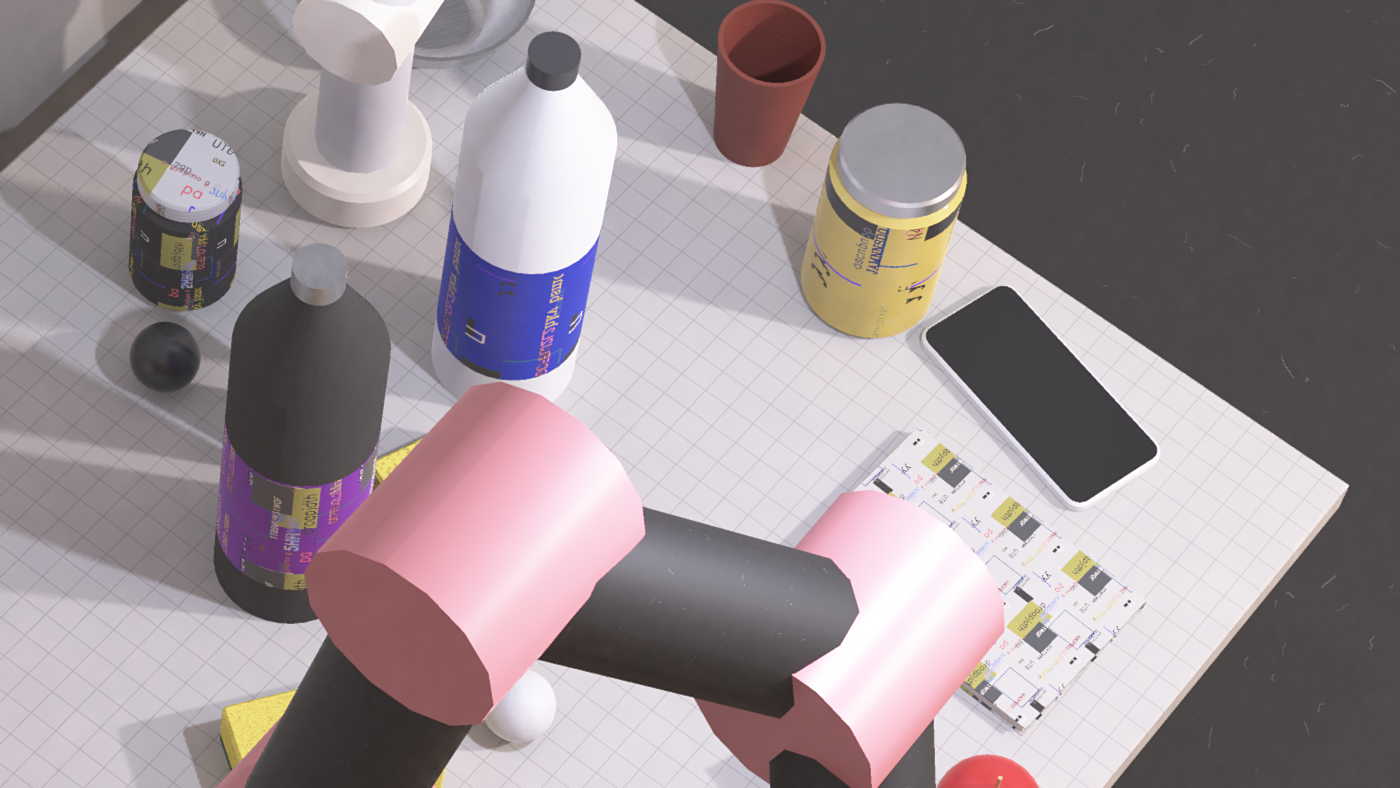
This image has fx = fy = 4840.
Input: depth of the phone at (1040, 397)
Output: 2.98 m
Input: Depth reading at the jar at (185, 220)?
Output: 2.86 m
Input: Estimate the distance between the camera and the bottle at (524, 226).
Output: 2.76 m
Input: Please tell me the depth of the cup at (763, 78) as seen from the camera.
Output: 3.06 m
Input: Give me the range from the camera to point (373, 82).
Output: 2.87 m
